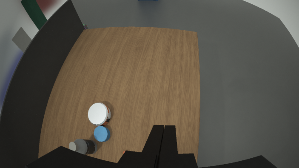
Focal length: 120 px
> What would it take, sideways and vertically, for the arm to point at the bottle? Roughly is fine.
25cm to the left and 12cm down
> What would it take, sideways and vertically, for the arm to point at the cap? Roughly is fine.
22cm to the left and 10cm down
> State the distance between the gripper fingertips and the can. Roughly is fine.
32cm
